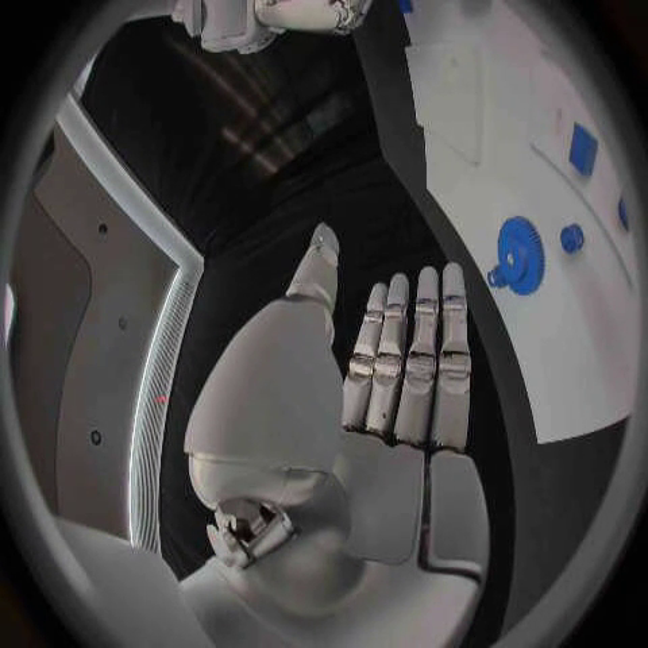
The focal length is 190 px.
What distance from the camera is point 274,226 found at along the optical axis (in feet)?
4.118

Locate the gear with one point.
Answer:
(519, 249)

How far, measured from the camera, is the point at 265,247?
1.227 metres

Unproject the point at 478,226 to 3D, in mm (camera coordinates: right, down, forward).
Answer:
(178, -93, 159)

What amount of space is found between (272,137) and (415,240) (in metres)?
0.995

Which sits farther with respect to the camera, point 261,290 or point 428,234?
point 261,290

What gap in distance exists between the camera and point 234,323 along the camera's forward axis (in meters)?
1.149

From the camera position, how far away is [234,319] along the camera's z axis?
45.66 inches

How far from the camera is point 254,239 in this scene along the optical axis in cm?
132.7

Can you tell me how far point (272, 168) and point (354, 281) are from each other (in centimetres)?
90.8

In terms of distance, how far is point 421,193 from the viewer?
12.03 inches

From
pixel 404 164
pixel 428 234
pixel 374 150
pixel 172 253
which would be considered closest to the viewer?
pixel 404 164

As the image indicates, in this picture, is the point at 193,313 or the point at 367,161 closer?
the point at 367,161

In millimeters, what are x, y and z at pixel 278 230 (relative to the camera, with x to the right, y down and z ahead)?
(-335, -540, 1214)

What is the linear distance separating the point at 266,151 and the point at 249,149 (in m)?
0.121

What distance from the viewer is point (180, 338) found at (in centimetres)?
145.8

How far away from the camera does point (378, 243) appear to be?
2.734ft

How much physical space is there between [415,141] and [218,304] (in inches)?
58.37
